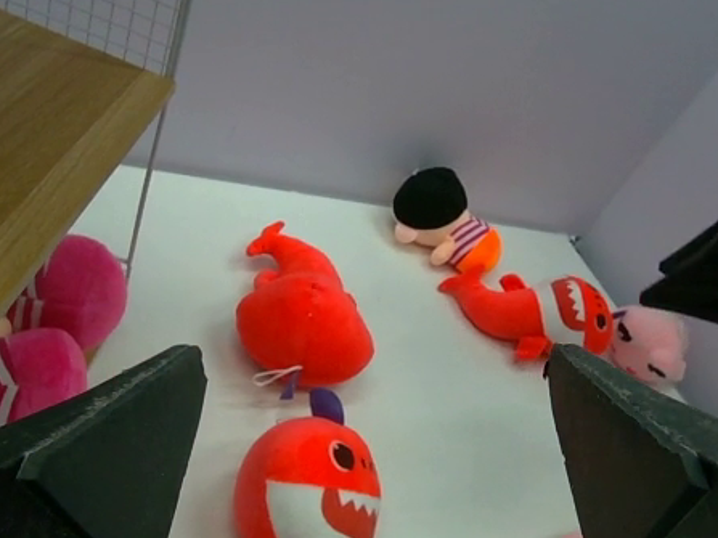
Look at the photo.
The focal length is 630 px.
Let me know the depth of the point at (138,28). Answer in inches.
Answer:
26.1
What depth does the camera see the point at (166,389) at, in inches?
Answer:
5.0
For this image, determine the depth of the point at (567,418). Answer in inches.
Answer:
5.2
how far away is the point at (146,500) from the point at (669,15)
Answer in inches.
Answer:
36.5
Tell me how far into the scene the point at (179,395) sits, measured from the camera. Answer in inches.
Answer:
5.3
If I'm looking through this camera, how far away is the point at (669,15), in inches?
Answer:
32.6
